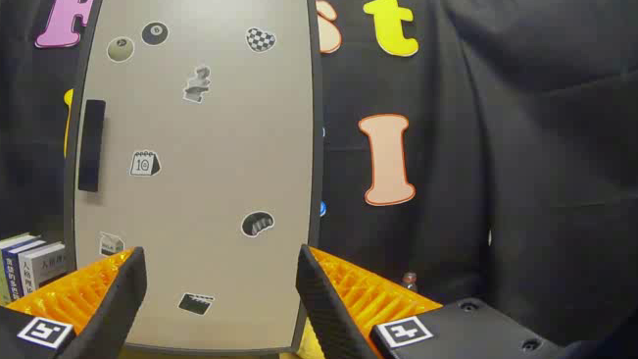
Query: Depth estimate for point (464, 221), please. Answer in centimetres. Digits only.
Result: 98.6
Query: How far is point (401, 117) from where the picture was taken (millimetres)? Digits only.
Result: 1020
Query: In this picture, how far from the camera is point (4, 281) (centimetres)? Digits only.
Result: 40.0
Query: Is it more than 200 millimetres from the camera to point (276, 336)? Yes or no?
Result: yes
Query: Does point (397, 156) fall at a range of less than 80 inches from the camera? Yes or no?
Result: yes
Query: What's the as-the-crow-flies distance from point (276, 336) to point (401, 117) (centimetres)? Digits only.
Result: 82.4
